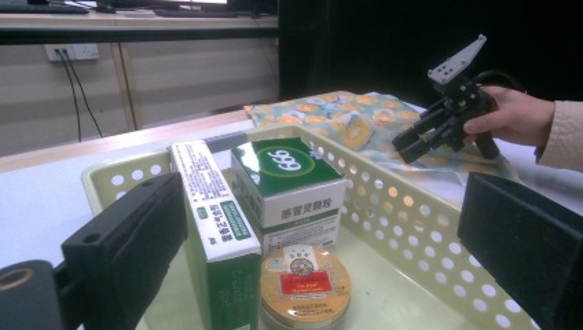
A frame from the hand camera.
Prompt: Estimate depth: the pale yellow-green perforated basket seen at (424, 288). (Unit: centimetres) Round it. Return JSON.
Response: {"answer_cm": 25}

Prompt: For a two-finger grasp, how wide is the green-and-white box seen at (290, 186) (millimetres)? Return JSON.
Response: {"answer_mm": 86}

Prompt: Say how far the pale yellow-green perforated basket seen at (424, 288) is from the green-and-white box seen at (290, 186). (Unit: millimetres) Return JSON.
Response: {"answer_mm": 142}

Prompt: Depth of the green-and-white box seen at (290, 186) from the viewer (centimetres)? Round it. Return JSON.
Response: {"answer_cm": 24}

